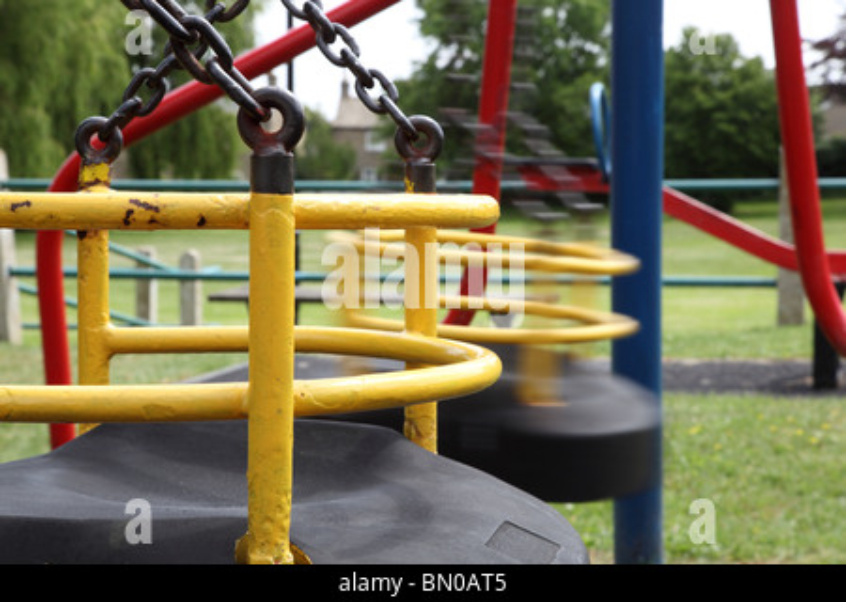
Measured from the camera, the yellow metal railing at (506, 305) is 2.36 m away.
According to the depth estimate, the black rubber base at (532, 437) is 2.31 m from the camera.
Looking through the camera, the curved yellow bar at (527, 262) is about 2.29 m away.
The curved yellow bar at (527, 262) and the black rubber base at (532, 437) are 0.24 m apart.
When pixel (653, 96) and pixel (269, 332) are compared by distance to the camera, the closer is pixel (269, 332).
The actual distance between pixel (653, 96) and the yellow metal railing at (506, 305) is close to 0.48 m.
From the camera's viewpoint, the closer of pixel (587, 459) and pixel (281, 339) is pixel (281, 339).
